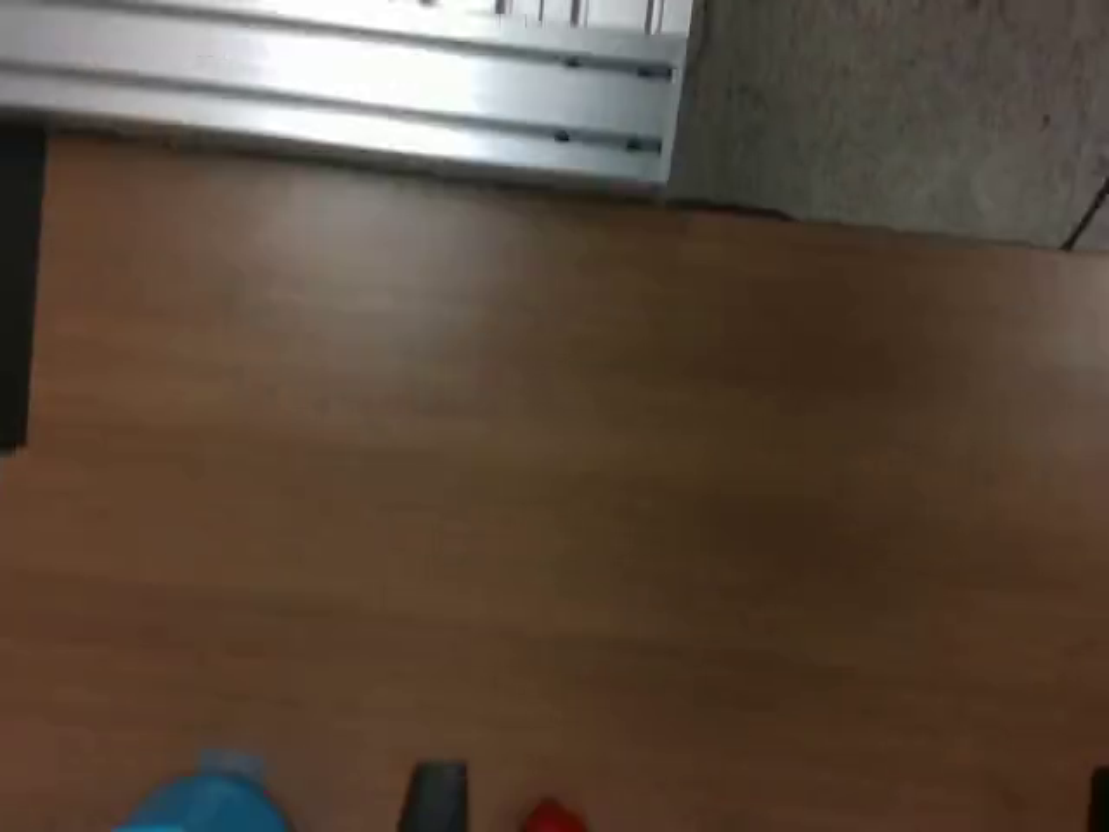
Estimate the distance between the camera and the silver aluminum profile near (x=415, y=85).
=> About 426 mm from the camera.
